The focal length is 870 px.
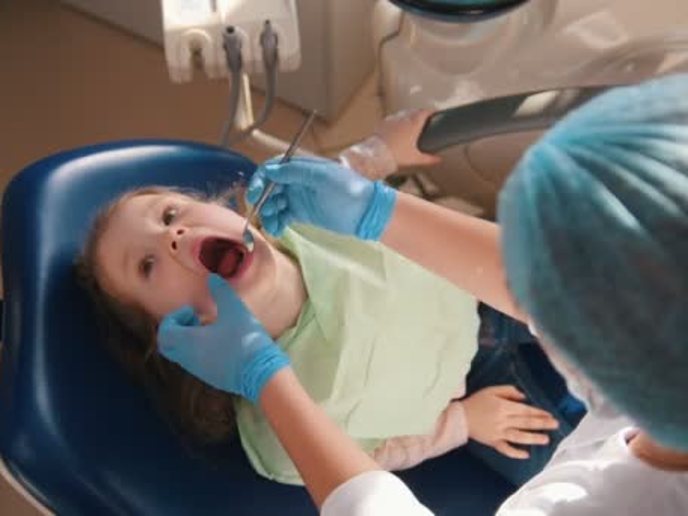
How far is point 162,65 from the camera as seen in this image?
2.22 metres

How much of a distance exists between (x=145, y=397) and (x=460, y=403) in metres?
0.44

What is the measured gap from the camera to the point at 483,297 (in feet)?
3.38

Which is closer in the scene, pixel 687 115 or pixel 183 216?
pixel 687 115

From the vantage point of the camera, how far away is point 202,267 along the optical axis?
1154 mm

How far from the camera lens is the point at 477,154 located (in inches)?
56.5

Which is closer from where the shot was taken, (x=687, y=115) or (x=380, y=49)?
(x=687, y=115)

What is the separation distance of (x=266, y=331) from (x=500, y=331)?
36cm

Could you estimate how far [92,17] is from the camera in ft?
7.55

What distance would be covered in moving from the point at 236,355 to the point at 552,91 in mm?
519

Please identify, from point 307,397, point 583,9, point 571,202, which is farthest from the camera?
point 583,9

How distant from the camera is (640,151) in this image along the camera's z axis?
1.98ft

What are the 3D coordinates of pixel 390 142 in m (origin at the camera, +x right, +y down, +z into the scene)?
(0.07, -0.17, 1.26)

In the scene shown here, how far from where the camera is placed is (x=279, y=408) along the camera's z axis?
0.95 meters

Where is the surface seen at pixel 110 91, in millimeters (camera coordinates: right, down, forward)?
(-591, -422, 2185)

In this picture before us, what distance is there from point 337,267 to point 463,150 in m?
0.35

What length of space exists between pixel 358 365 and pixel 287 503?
20 cm

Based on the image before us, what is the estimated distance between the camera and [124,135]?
2.12 m

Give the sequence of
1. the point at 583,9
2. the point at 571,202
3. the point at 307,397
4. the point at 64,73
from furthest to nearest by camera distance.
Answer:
the point at 64,73, the point at 583,9, the point at 307,397, the point at 571,202

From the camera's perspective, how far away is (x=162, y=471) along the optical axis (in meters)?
1.03

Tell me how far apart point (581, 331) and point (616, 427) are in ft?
1.10

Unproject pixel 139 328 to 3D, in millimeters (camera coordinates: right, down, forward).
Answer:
(-288, 99, 1214)

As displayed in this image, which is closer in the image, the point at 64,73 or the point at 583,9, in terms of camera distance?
the point at 583,9
